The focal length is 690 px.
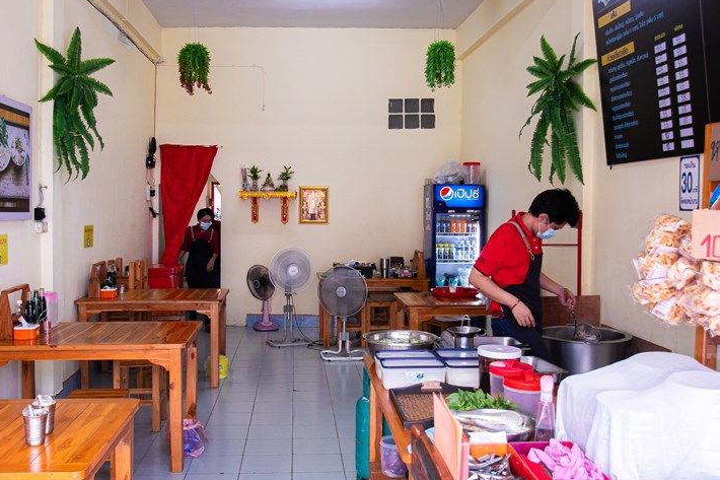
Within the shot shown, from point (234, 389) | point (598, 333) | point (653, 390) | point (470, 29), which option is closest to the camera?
point (653, 390)

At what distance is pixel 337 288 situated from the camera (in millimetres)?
7815

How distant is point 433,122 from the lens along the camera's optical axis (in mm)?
9733

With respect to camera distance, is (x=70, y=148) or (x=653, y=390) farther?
(x=70, y=148)

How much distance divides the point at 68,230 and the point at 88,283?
0.76m

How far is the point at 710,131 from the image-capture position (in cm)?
211

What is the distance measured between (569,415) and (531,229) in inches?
98.3

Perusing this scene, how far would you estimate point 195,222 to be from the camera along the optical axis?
9.45m

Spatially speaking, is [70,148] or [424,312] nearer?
[70,148]

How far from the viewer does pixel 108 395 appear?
15.1ft

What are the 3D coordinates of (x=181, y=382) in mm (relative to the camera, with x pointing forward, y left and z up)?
(4385, 1135, -898)

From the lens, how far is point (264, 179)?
31.5ft

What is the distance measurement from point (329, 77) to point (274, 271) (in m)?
2.96

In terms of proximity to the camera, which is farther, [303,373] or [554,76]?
[303,373]

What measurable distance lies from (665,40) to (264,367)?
5.20m

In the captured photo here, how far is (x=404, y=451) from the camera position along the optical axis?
2.62m

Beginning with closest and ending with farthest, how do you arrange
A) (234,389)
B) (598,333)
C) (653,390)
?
(653,390) → (598,333) → (234,389)

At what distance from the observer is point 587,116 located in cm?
521

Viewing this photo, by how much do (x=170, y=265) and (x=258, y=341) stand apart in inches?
58.5

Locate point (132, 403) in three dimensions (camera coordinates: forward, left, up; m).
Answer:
(3.14, 1.03, -0.74)

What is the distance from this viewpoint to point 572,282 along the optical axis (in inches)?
229

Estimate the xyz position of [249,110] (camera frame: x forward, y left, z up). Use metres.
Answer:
(9.53, 1.54, 1.81)

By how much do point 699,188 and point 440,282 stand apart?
5009 millimetres
